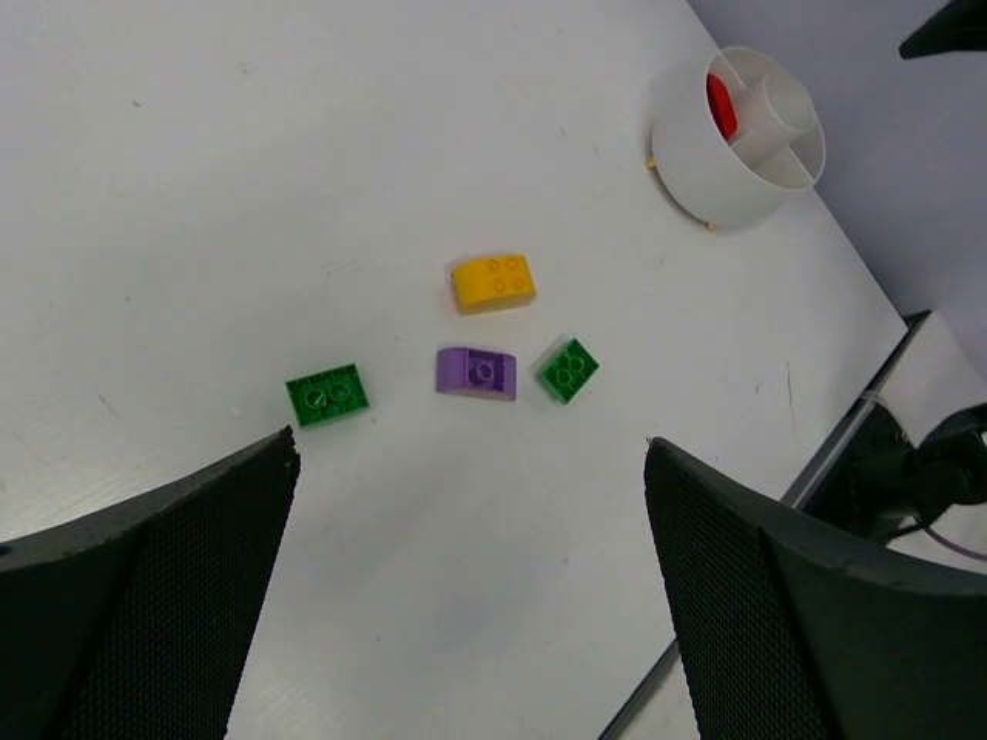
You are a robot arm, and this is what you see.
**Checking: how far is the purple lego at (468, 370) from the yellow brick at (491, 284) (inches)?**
The 3D distance between the purple lego at (468, 370) and the yellow brick at (491, 284) comes to 2.6 inches.

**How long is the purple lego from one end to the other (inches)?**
The true length of the purple lego, not its pixel size, is 2.3 inches.

